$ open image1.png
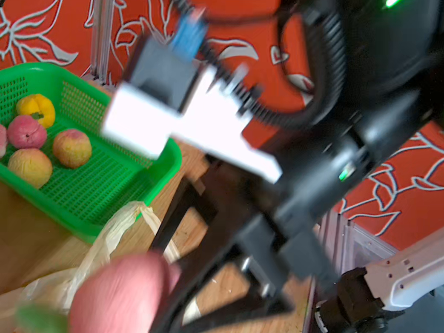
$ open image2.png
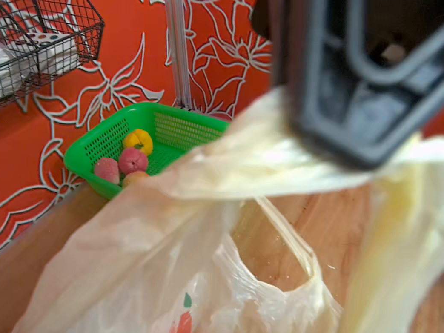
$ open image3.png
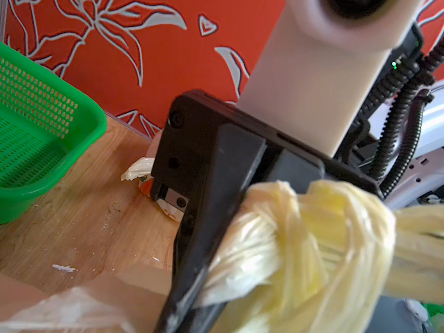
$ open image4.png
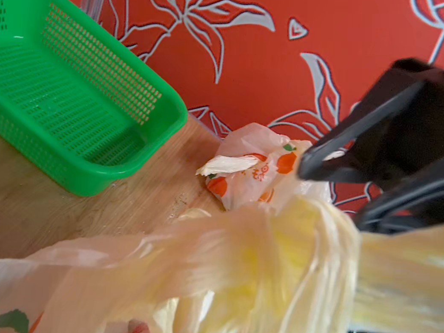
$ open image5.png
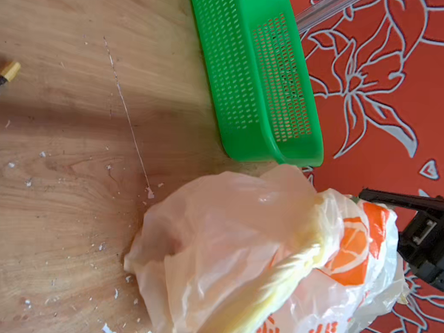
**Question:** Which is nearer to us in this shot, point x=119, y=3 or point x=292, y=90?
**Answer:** Point x=119, y=3

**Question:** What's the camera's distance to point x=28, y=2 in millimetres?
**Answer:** 257 mm

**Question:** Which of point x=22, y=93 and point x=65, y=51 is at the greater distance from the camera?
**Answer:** Point x=65, y=51

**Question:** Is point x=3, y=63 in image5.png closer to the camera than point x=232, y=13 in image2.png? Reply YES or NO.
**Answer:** YES

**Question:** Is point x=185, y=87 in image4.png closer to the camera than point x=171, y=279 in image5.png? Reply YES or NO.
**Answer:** NO

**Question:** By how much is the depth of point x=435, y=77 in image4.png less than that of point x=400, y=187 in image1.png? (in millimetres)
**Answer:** 536 mm

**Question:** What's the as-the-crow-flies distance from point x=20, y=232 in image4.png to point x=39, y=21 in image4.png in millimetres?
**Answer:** 384 mm

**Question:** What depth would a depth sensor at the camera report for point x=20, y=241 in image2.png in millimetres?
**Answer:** 508 mm

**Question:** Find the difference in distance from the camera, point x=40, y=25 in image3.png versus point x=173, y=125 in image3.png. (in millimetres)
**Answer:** 514 mm

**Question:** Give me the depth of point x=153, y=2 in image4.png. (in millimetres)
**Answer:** 690 mm

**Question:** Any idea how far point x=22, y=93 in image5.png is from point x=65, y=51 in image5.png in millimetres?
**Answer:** 68 mm

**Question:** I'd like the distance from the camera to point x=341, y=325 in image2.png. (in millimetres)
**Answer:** 74 mm

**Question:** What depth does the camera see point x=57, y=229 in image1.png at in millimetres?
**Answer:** 452 mm

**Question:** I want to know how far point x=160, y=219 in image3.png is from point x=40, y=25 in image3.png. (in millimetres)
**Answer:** 526 mm

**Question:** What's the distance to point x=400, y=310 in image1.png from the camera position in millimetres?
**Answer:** 441 mm

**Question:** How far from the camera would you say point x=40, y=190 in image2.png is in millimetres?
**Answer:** 566 mm

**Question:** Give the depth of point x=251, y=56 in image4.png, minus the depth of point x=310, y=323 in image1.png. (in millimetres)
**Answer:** 151 mm

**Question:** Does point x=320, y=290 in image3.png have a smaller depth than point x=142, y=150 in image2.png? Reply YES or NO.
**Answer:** YES

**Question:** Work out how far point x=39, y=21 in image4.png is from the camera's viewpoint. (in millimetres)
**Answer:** 502 mm

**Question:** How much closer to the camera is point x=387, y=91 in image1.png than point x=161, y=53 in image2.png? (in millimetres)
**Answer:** 644 mm

